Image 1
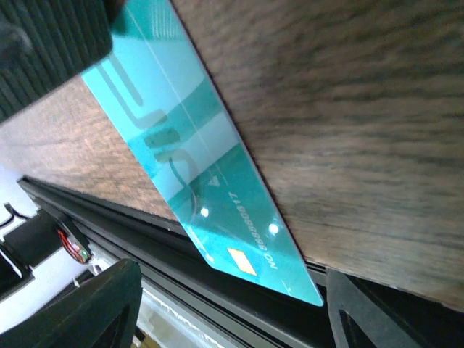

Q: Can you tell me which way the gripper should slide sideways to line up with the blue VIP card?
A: left
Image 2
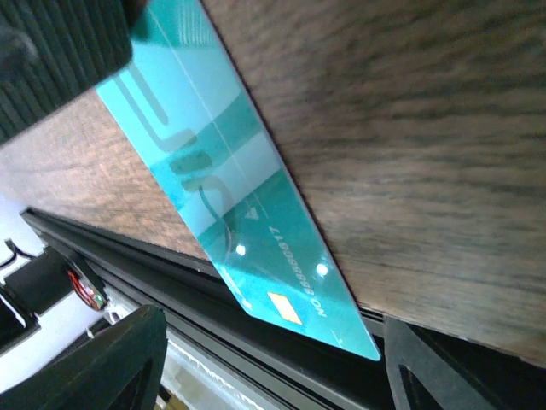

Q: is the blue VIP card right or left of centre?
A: left
